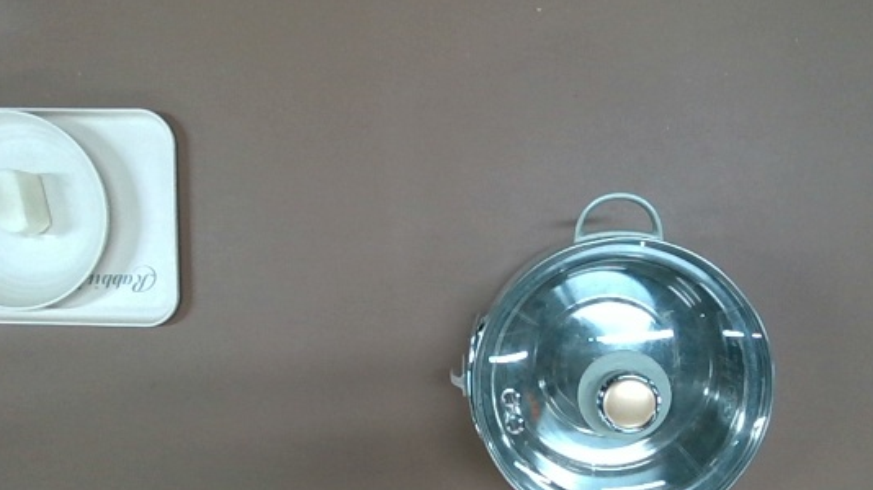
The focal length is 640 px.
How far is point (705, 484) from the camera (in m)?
0.537
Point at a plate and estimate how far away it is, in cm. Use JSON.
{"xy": [30, 273], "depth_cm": 65.9}
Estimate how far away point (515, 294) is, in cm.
52.9
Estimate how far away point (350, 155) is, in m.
0.636
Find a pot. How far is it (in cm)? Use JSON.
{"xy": [613, 379], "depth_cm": 46.6}
